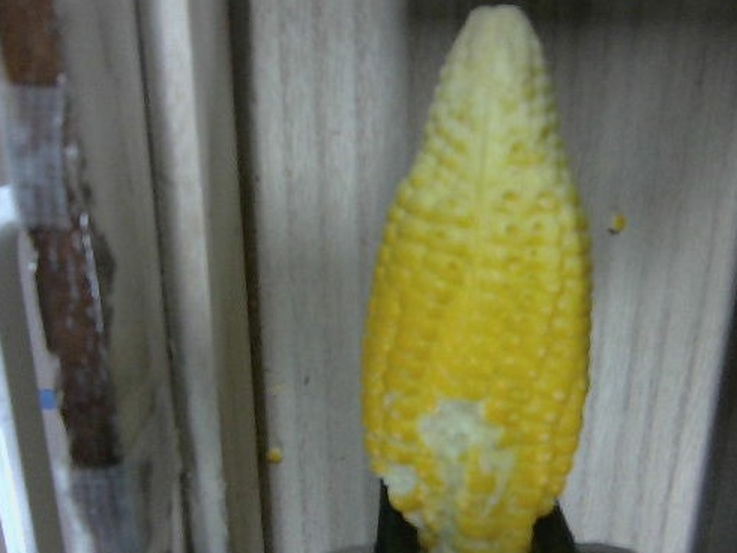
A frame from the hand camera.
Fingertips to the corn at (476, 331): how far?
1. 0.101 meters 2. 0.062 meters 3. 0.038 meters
2
